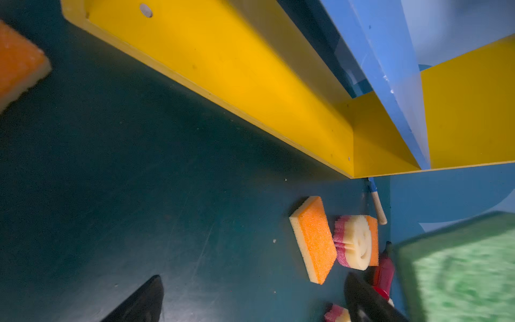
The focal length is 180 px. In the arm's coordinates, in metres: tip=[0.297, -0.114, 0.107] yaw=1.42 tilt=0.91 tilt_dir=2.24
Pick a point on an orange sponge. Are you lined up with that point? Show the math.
Orange sponge: pixel (308, 219)
Spot straight below the gripper: (179, 251)
Gap right in the image ≈ 0.185 m
Gap up in the image ≈ 0.019 m
Image right, in the arm's axes = (cos(yaw), sin(yaw)) = (cos(1.42), sin(1.42)) = (0.150, 0.989)
Image up, in the arm's axes = (-sin(yaw), cos(yaw)) = (-0.989, 0.150)
Move = gap right × image right + gap up × image up = 0.185 × (0.150, 0.989) + 0.019 × (-0.989, 0.150) = (0.009, 0.186) m
Goal = tip + move = (0.297, -0.114) + (0.009, 0.186) = (0.306, 0.072) m
Length of the move = √(0.009² + 0.186²) = 0.186 m
Lined up (within 0.02 m)? 0.186 ≥ 0.02, so no
